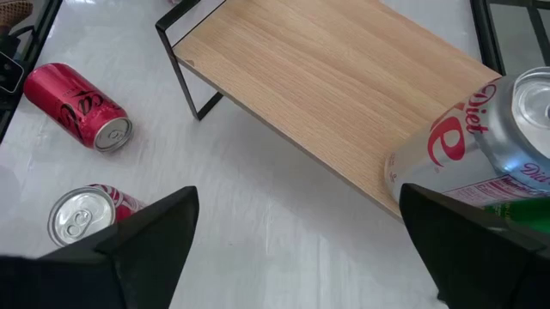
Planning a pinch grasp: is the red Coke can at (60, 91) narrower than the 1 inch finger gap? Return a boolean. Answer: False
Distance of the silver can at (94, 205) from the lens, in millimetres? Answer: 240 millimetres.
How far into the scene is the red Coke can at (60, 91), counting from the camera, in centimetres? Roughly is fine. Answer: 33 centimetres.
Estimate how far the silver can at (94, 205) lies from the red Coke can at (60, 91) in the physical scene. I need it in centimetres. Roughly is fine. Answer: 18 centimetres.
